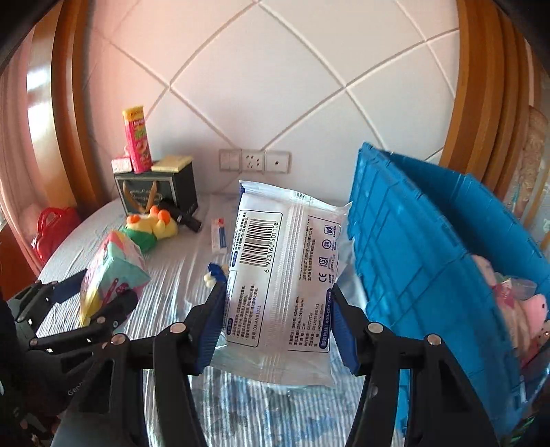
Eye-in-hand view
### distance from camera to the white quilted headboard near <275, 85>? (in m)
0.534

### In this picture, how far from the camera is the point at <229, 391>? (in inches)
11.0

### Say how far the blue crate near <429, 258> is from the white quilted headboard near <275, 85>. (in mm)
614

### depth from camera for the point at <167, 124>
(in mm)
605

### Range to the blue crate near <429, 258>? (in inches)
7.3

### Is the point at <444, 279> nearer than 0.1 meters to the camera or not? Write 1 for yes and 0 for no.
0

